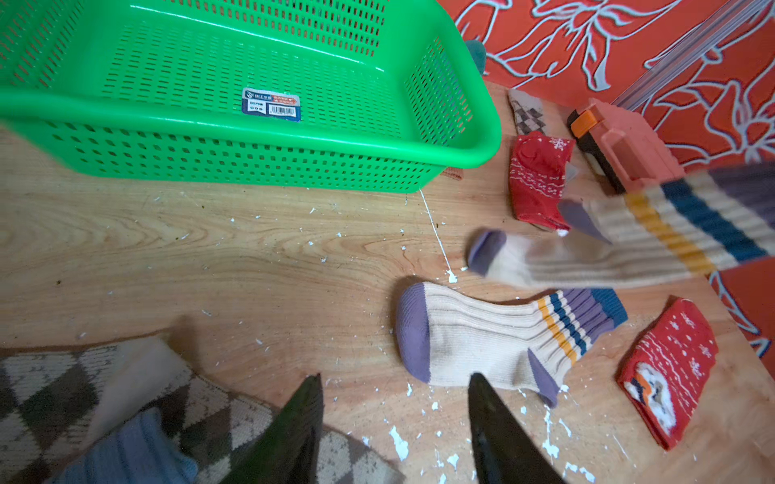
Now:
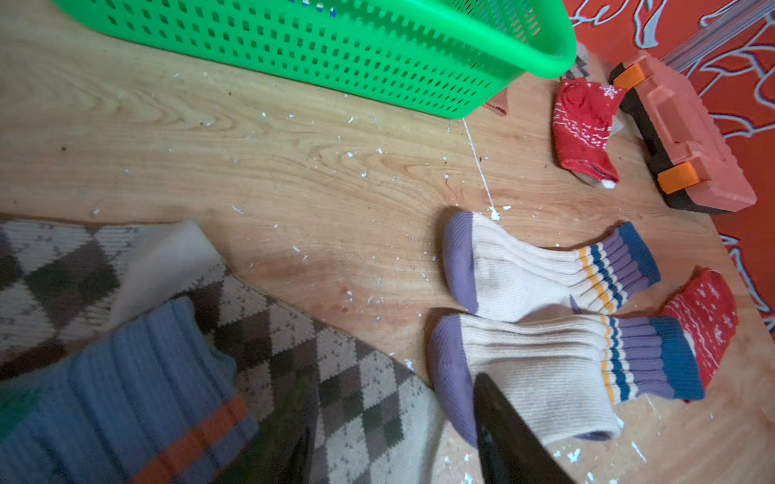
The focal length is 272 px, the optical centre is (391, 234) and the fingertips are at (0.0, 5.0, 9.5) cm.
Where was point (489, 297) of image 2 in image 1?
[442, 364]
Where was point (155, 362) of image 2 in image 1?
[122, 476]
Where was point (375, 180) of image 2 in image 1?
[335, 264]
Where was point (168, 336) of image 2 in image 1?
[135, 449]
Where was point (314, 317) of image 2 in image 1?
[273, 406]
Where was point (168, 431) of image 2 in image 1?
out of view
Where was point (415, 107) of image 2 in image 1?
[371, 190]
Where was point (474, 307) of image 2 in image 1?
[426, 378]
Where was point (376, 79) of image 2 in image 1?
[329, 178]
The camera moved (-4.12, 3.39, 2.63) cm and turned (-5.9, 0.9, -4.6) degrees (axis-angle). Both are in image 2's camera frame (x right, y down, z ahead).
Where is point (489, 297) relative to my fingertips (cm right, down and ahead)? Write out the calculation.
Match in image 1: (442, 364)
Lens distortion: small
Without the rotation = (442, 364) rotated by (5.9, -0.9, 4.6) degrees = (427, 334)
Shift in x = 427 - 489 = -62 px
Pixels from centre = 427 - 391 = 36 px
Depth = (focal length * move right - pixels from centre * move ahead) / shift = (272 * (-4.12) - 36 * 2.63) / (-62) = (-1120.64 - 94.68) / (-62) = -1215.32 / (-62) = 19.6 cm
Right of the camera ≈ 7.0 cm
Down from the camera ≈ 4.2 cm
Offset = (right, down, depth) - fingertips = (7.0, 4.2, 19.6) - (0.0, 5.0, 9.5) = (7.0, -0.8, 10.1) cm
Would the fingertips close on that exact spot? no
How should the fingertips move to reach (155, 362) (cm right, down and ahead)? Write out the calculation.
Match in image 1: (122, 476)
Lens distortion: small, but non-square pixels can throw off triangulation
Depth ≈ 11.0 cm
Right of the camera ≈ -9.6 cm
Down from the camera ≈ 4.9 cm
Offset = (right, down, depth) - fingertips = (-9.6, 4.9, 11.0) - (0.0, 5.0, 9.5) = (-9.6, -0.1, 1.5) cm
Would the fingertips close on that exact spot? no
